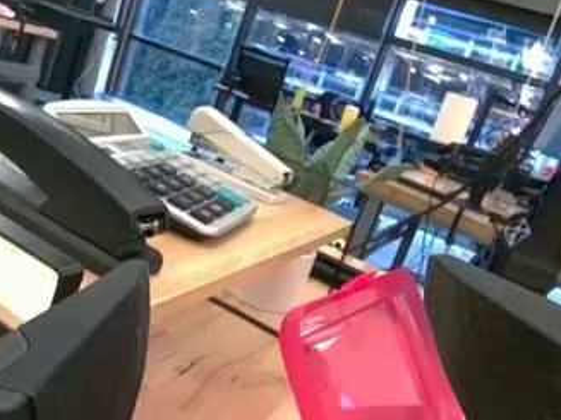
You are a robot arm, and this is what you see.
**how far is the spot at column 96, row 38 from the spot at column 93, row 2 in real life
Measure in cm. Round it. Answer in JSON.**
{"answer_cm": 26}

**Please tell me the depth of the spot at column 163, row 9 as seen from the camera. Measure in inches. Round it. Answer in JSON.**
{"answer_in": 160}

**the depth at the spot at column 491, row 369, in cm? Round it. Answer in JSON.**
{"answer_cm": 9}

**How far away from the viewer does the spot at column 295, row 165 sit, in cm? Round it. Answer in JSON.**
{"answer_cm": 60}

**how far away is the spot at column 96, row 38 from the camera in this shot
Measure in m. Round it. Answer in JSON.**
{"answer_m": 3.37}

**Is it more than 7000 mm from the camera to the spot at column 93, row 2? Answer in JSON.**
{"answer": false}

